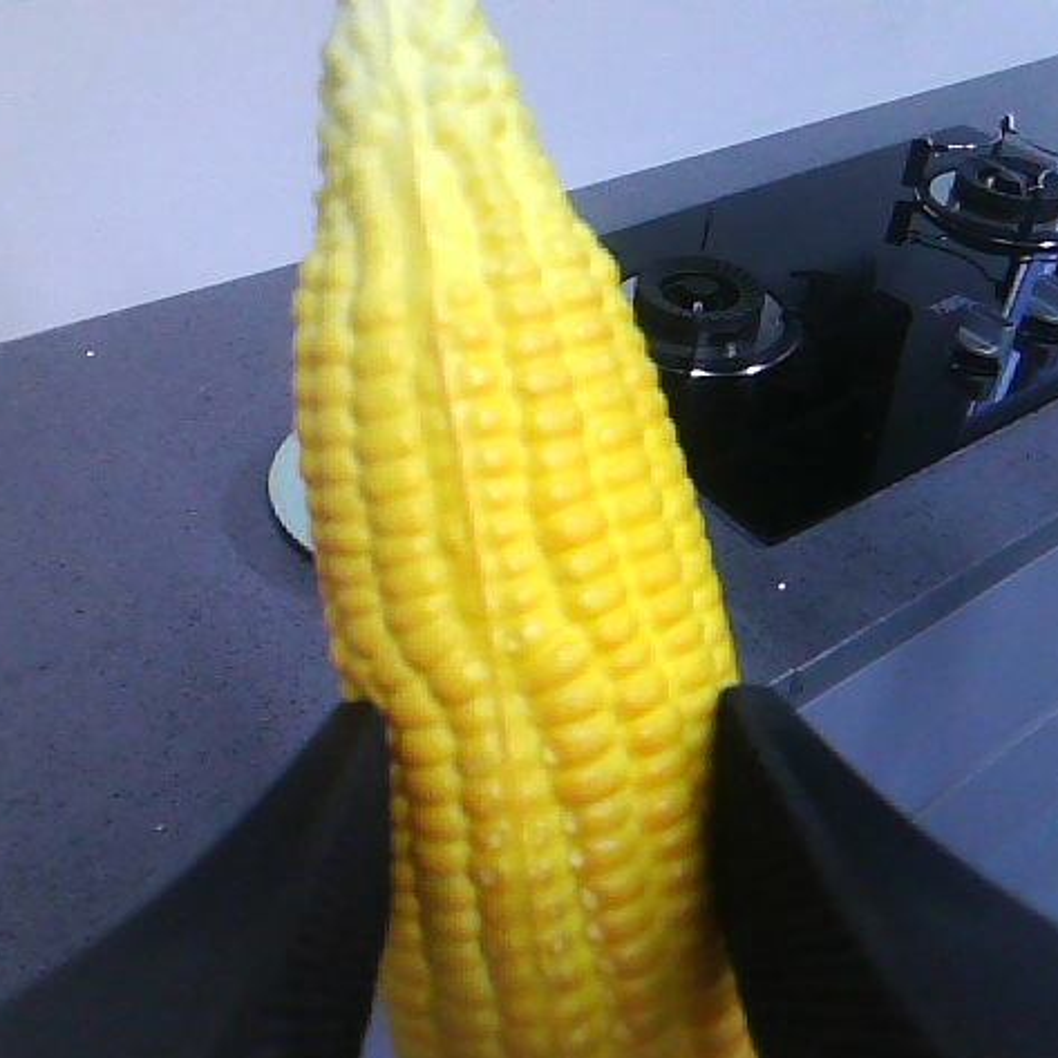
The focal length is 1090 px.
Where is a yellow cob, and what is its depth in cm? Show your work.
Location: (520, 580)
Endpoints: (321, 570), (697, 512)
Apparent span = sqrt((697 - 321)^2 + (570 - 512)^2) = 380 px
Physical span: about 4.1 cm
Distance from the camera = focal length * physical span / apparent span = 1090 * 4.1 / 380 = 11.8 cm
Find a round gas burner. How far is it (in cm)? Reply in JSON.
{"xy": [710, 318], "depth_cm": 86.1}
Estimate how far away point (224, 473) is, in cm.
74.6
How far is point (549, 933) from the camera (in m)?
0.110
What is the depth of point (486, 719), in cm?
10.8
